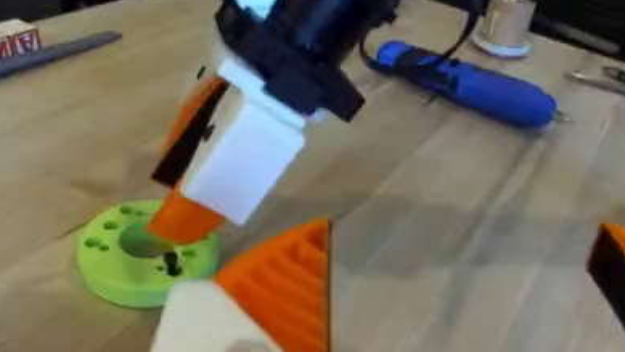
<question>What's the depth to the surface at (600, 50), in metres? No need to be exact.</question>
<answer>1.64</answer>
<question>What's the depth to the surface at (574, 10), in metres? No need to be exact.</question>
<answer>1.64</answer>
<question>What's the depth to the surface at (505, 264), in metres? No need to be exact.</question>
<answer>0.44</answer>
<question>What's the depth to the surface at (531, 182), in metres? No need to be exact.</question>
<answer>0.54</answer>
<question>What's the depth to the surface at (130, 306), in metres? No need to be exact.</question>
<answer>0.35</answer>
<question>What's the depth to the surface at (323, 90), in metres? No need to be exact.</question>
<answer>0.27</answer>
